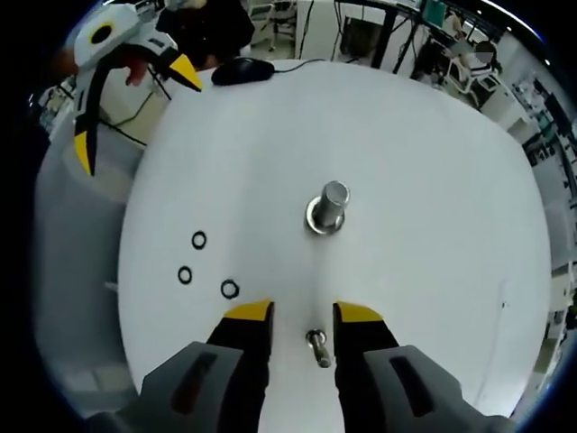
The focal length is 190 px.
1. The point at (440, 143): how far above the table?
0.0 centimeters
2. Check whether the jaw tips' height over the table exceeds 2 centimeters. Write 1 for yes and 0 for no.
1
